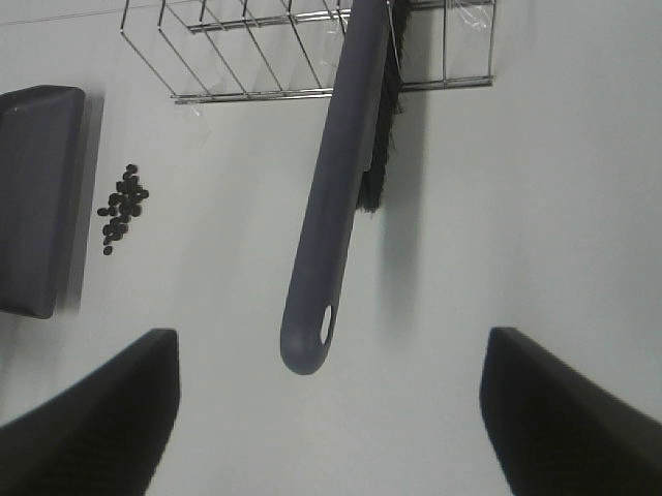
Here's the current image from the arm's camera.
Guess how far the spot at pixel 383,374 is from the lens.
Roughly 40.1 cm.
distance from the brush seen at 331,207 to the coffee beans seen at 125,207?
Roughly 27.0 cm.
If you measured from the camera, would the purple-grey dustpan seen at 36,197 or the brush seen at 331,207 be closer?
The brush.
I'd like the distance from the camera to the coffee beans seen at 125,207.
Roughly 49.4 cm.
